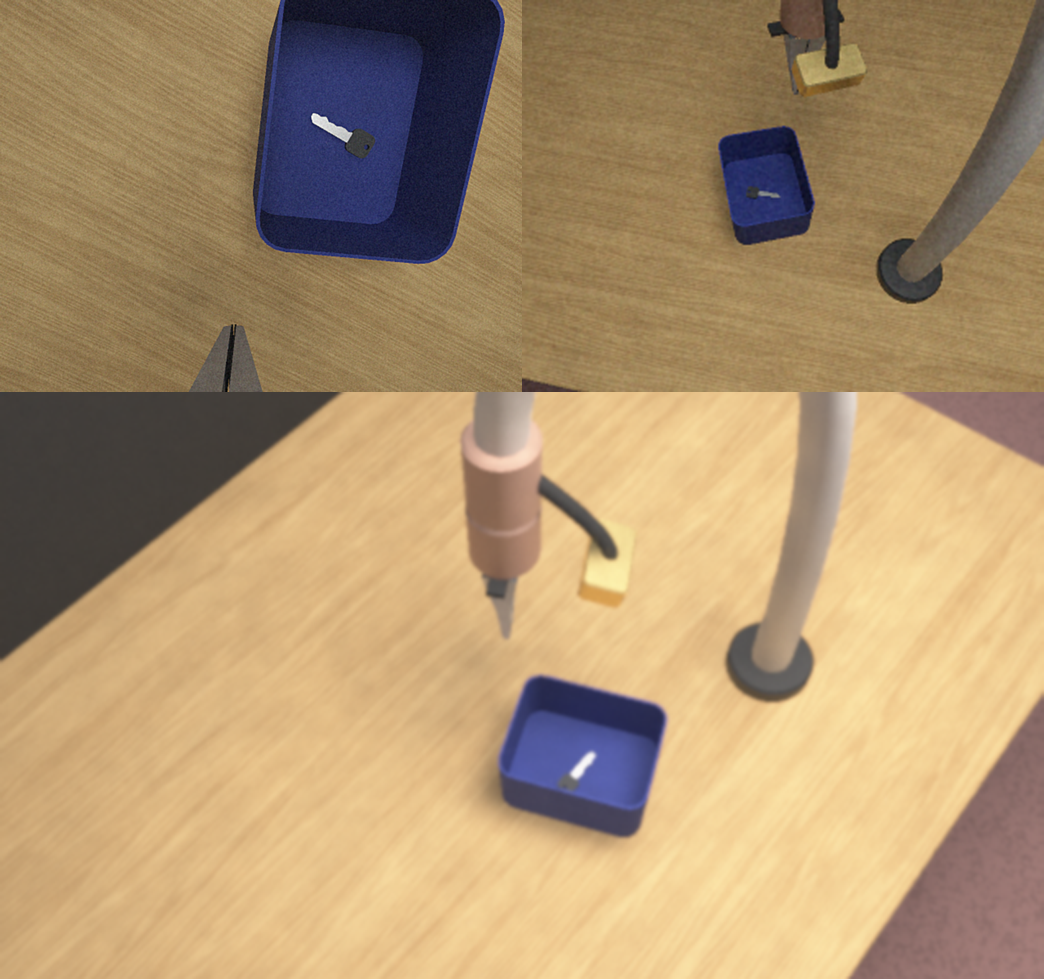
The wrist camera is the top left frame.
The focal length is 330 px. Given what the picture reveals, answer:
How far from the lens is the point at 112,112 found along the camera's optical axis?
23.6 centimetres

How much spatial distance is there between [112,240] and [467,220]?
28.0 cm

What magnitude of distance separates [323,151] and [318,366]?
18.4cm

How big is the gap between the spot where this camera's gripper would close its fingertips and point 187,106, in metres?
0.160

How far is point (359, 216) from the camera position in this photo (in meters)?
0.257

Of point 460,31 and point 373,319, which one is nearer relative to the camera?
point 460,31

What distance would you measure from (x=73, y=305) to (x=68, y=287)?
16 mm

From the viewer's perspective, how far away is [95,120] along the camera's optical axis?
23.7cm

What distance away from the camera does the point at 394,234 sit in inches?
9.14

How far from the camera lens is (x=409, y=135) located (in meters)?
0.244

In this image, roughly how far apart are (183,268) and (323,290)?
0.116 m

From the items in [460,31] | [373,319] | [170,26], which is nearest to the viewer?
[460,31]

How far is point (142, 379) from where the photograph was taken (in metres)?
0.280

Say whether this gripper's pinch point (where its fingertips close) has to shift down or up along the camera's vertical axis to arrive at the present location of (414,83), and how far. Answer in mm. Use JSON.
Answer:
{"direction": "up", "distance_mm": 140}

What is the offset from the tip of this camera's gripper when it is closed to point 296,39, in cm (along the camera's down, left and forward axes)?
(-16.7, -3.6, 8.6)

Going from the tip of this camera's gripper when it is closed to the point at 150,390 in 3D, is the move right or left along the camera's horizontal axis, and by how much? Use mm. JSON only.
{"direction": "left", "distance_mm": 83}

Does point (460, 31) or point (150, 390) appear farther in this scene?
point (150, 390)

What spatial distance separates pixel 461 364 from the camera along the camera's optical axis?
292 mm

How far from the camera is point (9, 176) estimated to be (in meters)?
0.242

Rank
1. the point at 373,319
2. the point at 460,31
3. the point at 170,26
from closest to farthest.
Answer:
1. the point at 460,31
2. the point at 170,26
3. the point at 373,319

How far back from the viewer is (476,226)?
26.6cm

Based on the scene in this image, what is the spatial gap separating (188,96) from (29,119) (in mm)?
114

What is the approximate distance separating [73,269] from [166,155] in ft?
0.386

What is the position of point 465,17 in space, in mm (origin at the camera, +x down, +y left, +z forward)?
(-99, -113, 183)

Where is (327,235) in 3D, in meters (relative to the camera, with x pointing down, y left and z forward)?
(0.026, -0.043, 0.215)

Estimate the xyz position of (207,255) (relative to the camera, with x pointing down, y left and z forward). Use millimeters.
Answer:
(47, 42, 261)

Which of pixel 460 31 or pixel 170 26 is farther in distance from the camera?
pixel 170 26
